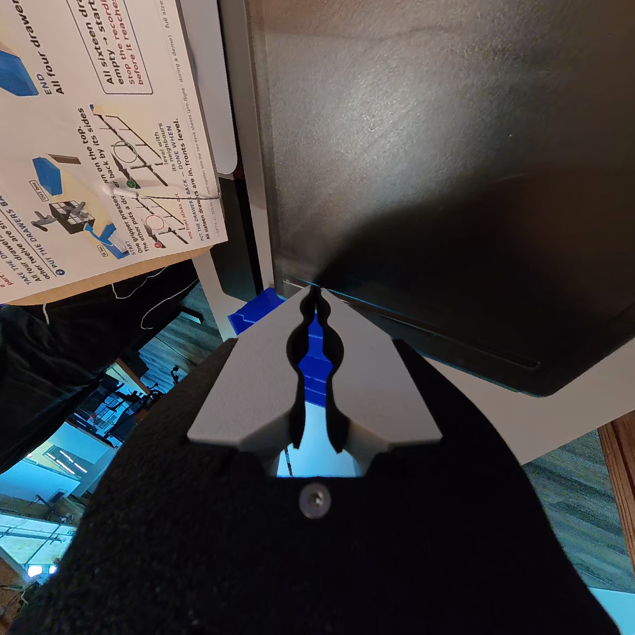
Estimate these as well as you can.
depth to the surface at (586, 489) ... 1644 millimeters
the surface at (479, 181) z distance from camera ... 86 millimeters
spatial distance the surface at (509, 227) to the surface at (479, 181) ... 19 millimeters
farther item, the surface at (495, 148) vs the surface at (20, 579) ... The surface at (20, 579)
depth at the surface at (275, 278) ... 162 millimeters
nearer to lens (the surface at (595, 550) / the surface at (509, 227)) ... The surface at (509, 227)
